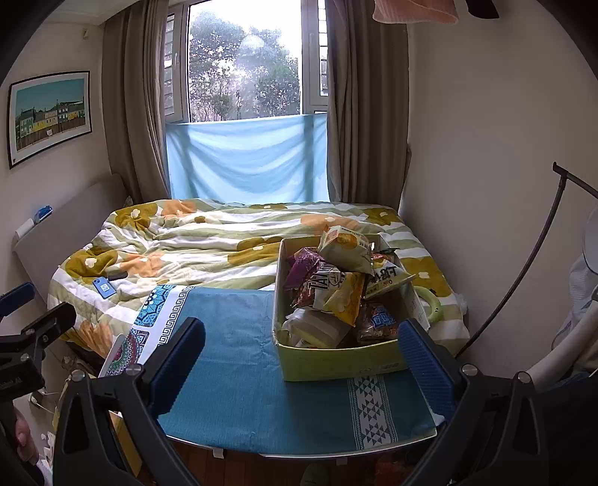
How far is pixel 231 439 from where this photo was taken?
26.7cm

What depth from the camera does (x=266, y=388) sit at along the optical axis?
353mm

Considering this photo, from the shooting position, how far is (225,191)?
63.57 inches

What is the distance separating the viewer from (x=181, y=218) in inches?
47.63

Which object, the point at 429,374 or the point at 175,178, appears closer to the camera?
the point at 429,374

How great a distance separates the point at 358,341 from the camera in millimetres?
338

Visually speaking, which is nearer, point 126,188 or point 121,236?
point 121,236

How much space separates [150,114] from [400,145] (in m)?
1.677

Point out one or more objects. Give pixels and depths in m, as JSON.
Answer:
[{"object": "teal cloth", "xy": [239, 374], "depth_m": 0.376}, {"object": "blue phone", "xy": [105, 289], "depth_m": 0.748}, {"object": "yellow-green cardboard box", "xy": [336, 361], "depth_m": 0.311}, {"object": "flowered quilt", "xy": [209, 239], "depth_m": 1.079}, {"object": "purple bag", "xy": [301, 267], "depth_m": 0.441}, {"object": "pale green bag", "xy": [346, 247], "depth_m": 0.389}]

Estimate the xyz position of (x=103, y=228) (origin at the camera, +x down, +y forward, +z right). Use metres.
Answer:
(-0.154, 0.929, -1.097)

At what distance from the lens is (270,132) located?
141.9cm

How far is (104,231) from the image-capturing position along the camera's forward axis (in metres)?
0.899

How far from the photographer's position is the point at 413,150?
1224 millimetres

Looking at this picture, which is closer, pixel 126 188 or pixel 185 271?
pixel 185 271

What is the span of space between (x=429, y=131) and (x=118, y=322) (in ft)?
5.746

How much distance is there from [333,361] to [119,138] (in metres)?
1.835

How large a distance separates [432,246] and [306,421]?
3.695 ft

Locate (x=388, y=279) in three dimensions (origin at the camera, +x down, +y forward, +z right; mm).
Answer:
(41, 382, 156)
